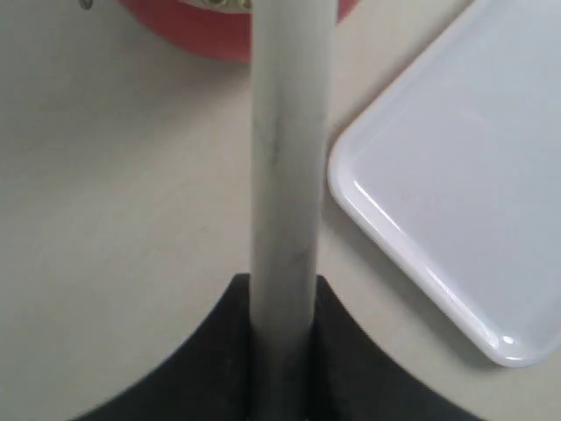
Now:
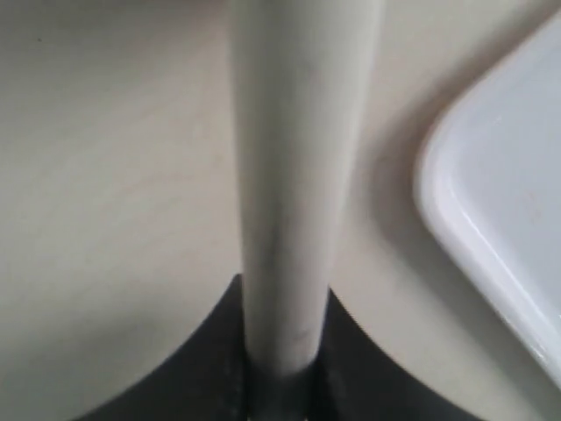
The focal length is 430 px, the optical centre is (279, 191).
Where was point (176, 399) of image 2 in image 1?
on the gripper
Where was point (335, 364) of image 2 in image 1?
on the gripper
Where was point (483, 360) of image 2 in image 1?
[393, 298]
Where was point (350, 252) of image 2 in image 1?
hidden
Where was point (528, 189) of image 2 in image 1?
[401, 181]
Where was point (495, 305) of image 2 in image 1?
[393, 256]
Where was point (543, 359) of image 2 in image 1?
[433, 296]
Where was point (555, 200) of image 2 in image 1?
[420, 187]
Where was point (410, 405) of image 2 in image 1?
on the gripper
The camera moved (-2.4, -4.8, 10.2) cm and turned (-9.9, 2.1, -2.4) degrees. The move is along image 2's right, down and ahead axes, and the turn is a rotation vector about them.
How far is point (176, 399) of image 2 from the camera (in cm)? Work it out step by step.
Same point in image 1: it moves with the camera, so can't triangulate
Estimated depth ≈ 6.2 cm
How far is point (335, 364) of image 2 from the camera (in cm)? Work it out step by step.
Same point in image 1: it moves with the camera, so can't triangulate
Estimated depth ≈ 7.4 cm
